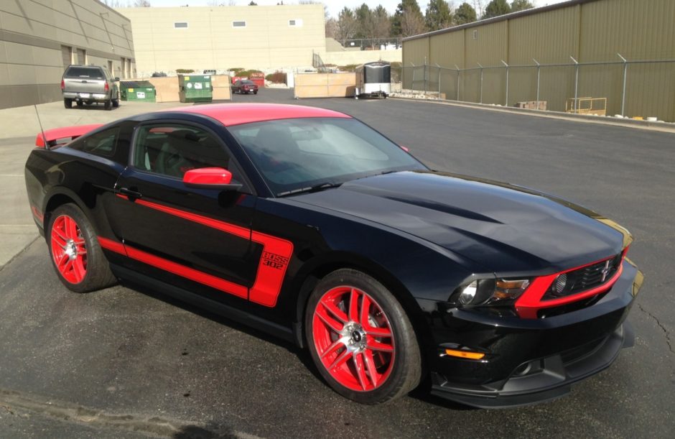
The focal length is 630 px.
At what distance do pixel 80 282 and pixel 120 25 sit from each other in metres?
63.6

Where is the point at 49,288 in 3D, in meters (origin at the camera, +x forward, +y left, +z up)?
(5.30, 2.43, -0.58)

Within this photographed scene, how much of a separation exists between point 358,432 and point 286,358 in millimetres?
974

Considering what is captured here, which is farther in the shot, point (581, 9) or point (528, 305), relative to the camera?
point (581, 9)

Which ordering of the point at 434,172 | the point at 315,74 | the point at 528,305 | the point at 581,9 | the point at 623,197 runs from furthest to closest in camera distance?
the point at 315,74 → the point at 581,9 → the point at 623,197 → the point at 434,172 → the point at 528,305

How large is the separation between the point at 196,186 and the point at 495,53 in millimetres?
38064

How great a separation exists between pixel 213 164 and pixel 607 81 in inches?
1086

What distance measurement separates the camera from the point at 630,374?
354 centimetres

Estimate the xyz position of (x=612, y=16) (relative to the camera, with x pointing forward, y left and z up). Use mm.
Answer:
(27656, -12148, 8964)

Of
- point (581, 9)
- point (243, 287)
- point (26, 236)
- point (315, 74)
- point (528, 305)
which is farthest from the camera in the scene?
point (315, 74)

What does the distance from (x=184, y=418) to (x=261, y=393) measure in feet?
1.47

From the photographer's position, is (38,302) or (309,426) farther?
(38,302)

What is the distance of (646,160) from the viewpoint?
40.3 ft

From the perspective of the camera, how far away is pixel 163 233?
4.23 meters

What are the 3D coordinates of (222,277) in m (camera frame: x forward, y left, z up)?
(3.85, 0.71, -0.36)

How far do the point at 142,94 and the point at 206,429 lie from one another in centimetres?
4142

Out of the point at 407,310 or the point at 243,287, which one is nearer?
the point at 407,310

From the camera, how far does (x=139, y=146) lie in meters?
4.59

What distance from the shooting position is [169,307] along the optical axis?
15.8ft

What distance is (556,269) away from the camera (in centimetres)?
291

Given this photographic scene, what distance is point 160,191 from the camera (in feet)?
13.9

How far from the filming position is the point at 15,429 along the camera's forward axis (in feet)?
10.2

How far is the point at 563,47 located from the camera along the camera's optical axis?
31.5 m
